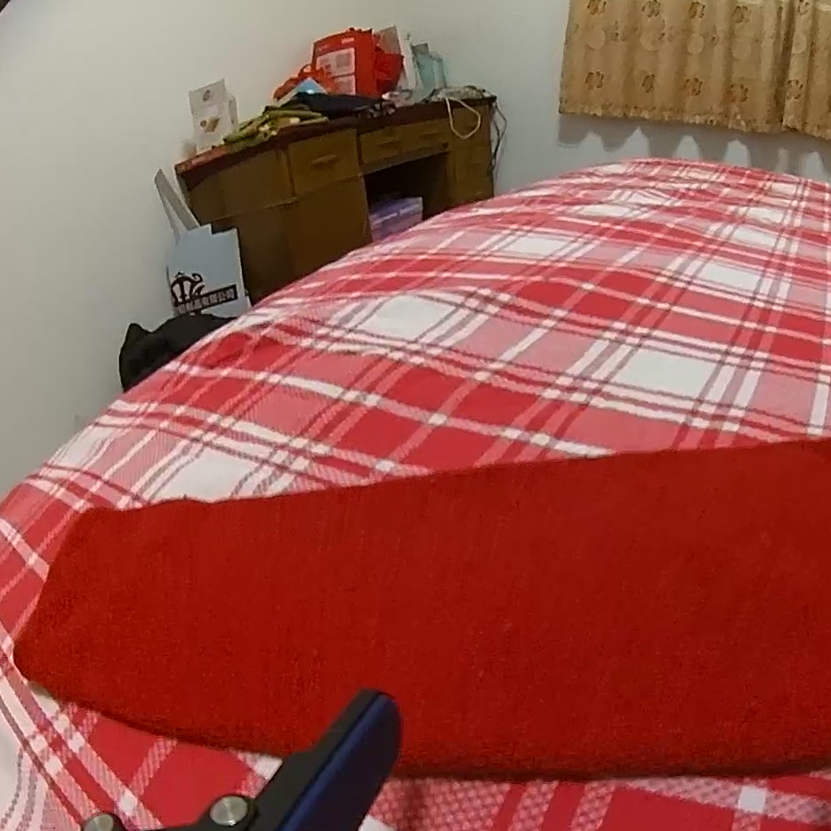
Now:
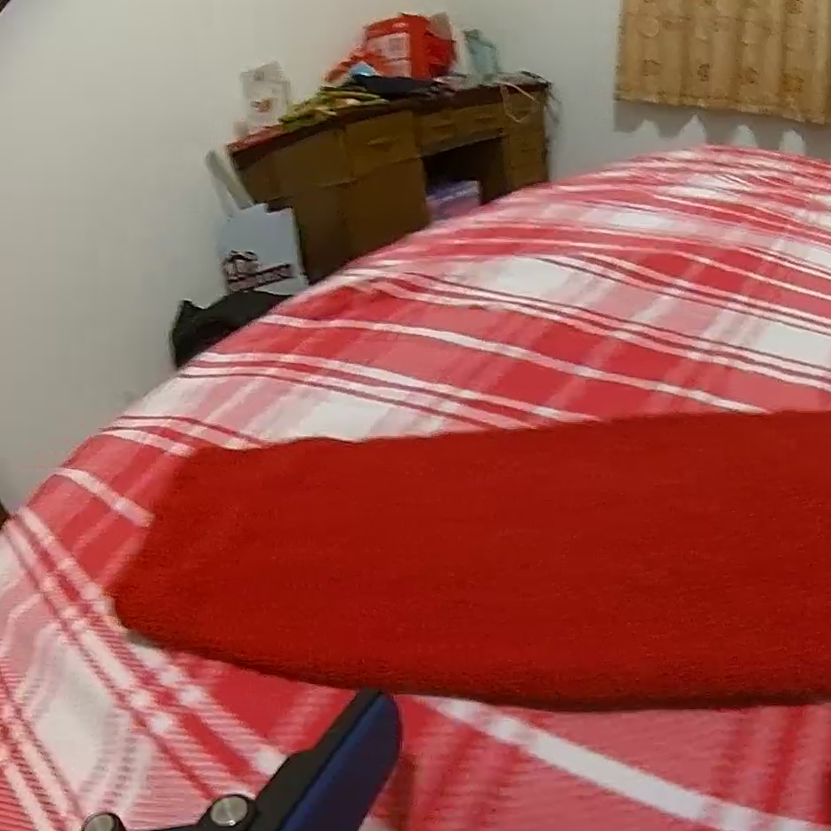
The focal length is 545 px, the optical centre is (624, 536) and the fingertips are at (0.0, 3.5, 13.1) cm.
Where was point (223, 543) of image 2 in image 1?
[107, 603]
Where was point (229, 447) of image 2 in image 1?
[116, 506]
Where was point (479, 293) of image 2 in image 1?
[355, 336]
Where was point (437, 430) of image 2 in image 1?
[285, 489]
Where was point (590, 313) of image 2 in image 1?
[456, 353]
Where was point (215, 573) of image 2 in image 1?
[94, 632]
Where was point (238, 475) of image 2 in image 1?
[120, 535]
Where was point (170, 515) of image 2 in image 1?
[62, 574]
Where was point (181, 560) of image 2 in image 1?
[72, 618]
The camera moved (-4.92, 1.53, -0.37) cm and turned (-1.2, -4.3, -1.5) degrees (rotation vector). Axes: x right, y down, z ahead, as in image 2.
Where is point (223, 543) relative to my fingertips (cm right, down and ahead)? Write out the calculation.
Same point in image 1: (107, 603)
Lens distortion: too large to triangulate
Depth by eye ≈ 15.3 cm
Right of the camera ≈ -14.0 cm
Down from the camera ≈ 0.2 cm
From the fingertips = (right, down, depth) - fingertips = (-14.0, 0.2, 15.3) - (0.0, 3.5, 13.1) = (-14.0, -3.3, 2.2) cm
Between the fingers? no
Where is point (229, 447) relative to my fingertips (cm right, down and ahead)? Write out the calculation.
Same point in image 1: (116, 506)
Lens distortion: too large to triangulate
Depth by eye ≈ 19.2 cm
Right of the camera ≈ -17.4 cm
Down from the camera ≈ -3.9 cm
From the fingertips = (right, down, depth) - fingertips = (-17.4, -3.9, 19.2) - (0.0, 3.5, 13.1) = (-17.4, -7.4, 6.1) cm
Between the fingers? no
